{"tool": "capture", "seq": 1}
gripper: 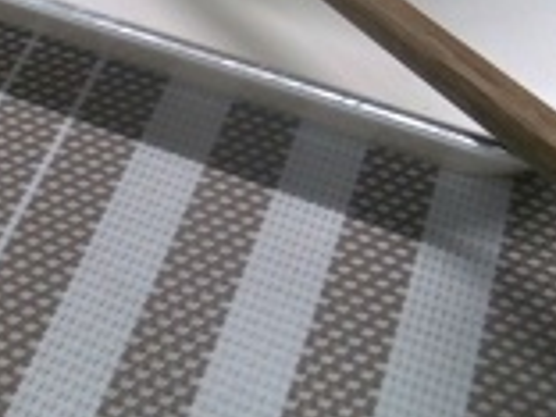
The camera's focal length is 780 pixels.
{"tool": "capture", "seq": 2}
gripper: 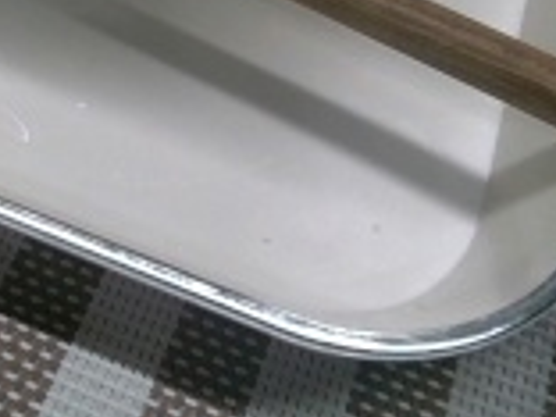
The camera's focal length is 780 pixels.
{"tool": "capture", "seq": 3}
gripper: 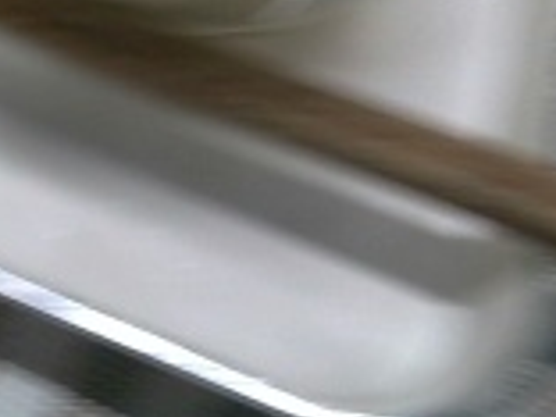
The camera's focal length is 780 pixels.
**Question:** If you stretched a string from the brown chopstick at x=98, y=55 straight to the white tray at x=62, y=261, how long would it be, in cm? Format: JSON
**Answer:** {"answer_cm": 3.6}

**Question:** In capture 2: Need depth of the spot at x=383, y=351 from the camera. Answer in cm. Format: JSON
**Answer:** {"answer_cm": 8.3}

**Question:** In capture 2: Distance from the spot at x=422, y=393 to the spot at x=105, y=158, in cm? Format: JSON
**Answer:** {"answer_cm": 5.0}

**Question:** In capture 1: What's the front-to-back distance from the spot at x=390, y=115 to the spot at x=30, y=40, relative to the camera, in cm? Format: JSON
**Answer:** {"answer_cm": 3.0}

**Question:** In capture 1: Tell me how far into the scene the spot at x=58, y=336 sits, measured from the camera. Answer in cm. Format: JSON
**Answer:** {"answer_cm": 10.7}

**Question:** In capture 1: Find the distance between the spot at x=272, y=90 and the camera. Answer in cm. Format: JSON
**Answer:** {"answer_cm": 10.9}

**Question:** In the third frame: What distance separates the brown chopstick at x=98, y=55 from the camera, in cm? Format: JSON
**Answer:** {"answer_cm": 13.0}

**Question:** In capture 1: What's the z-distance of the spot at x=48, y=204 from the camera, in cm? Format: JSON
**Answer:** {"answer_cm": 11.5}

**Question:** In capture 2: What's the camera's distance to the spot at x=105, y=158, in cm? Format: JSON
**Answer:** {"answer_cm": 10.4}

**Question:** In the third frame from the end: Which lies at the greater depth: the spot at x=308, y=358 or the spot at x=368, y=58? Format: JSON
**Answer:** {"answer": "spot at x=368, y=58"}

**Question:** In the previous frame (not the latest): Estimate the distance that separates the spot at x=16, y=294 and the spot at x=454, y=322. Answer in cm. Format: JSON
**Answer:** {"answer_cm": 5.2}

